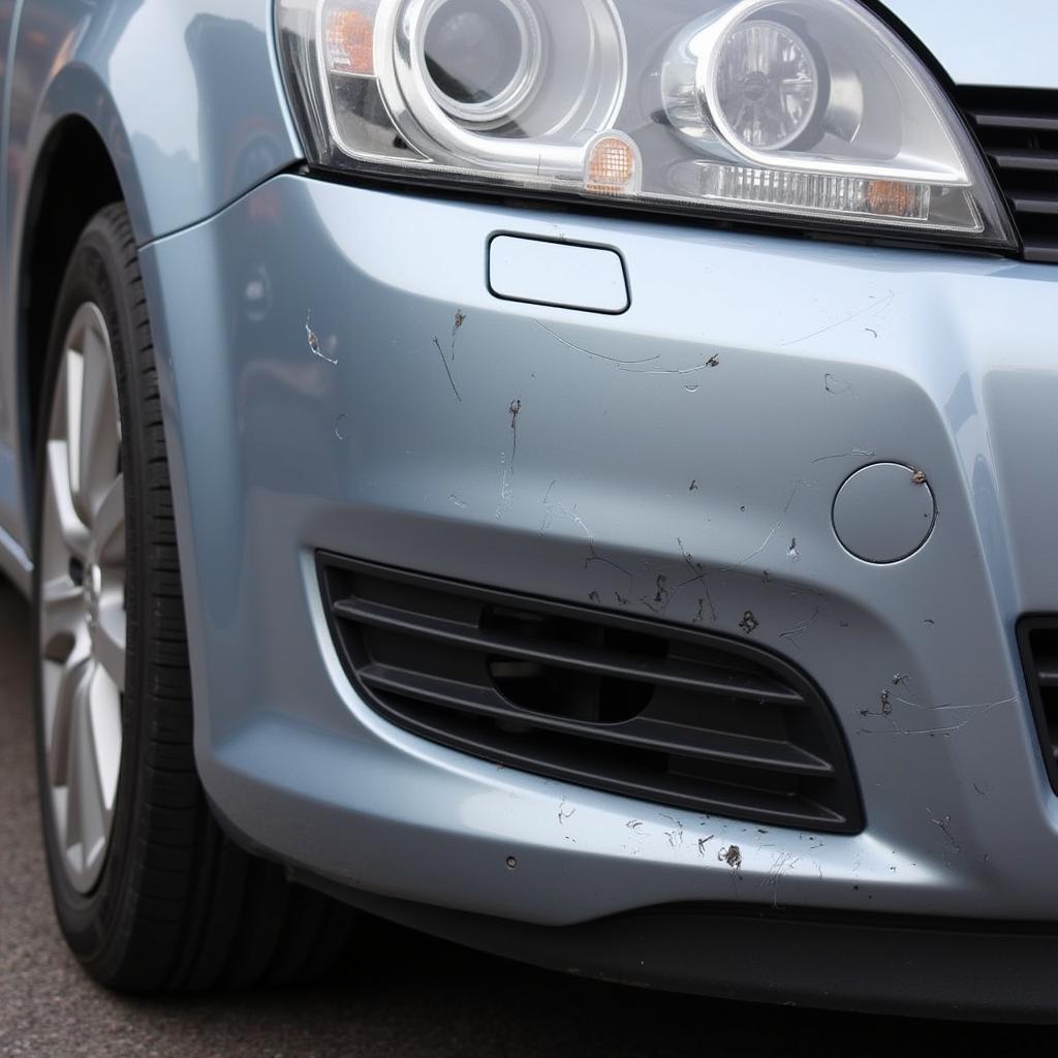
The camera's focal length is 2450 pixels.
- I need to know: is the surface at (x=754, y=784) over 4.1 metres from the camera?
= no
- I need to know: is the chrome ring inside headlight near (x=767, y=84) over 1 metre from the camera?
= yes
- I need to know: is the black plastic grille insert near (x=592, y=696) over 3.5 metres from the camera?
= no
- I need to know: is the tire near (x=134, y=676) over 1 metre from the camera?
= yes
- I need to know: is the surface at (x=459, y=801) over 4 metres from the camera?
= no
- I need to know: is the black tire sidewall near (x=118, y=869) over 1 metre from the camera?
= yes
